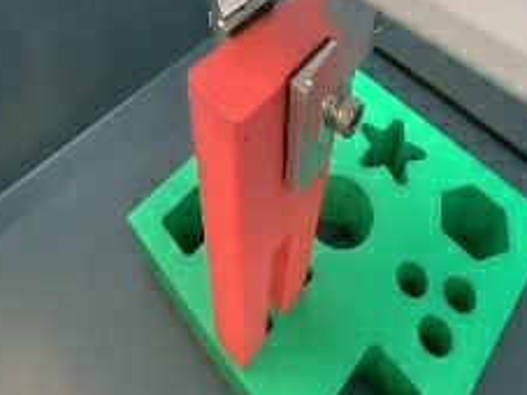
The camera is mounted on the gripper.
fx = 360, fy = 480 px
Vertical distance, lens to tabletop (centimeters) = 28
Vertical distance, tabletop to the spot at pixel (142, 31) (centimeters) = 4
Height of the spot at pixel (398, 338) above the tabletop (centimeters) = 5
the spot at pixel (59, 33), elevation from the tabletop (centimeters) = 8
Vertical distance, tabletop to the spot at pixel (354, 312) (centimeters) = 5
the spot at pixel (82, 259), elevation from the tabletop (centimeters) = 0
